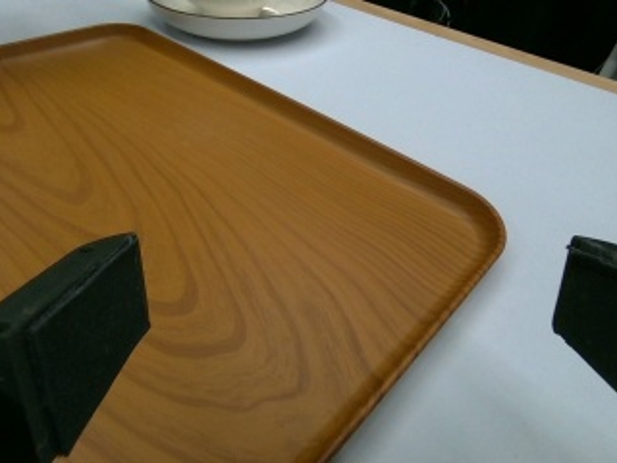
estimated depth of the spot at pixel 120,122 = 284 mm
lens-to-spot at pixel 22,122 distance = 277 mm
viewer distance to the spot at pixel 234,166 = 259 mm
